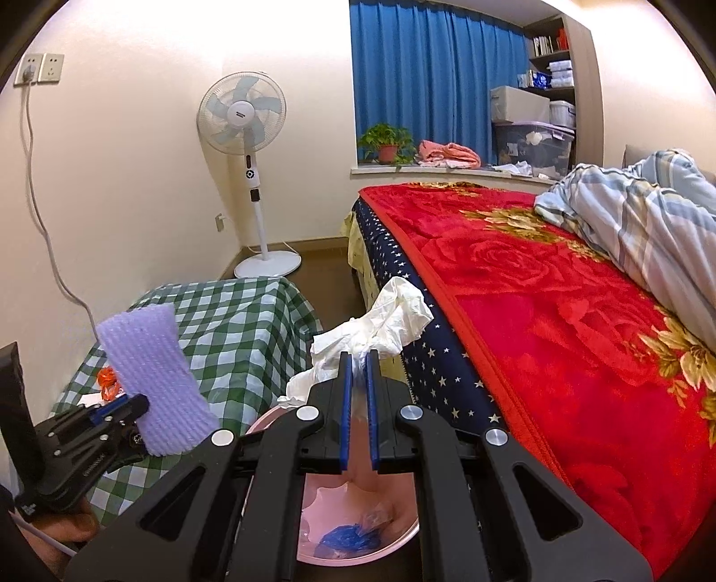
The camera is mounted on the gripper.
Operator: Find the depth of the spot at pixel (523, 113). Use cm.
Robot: 155.6 centimetres
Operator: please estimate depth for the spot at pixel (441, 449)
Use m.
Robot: 0.060 metres
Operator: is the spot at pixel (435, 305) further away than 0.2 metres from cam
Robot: Yes
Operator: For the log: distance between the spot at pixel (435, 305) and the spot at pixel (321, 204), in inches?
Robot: 54.4 inches
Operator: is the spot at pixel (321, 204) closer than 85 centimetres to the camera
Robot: No
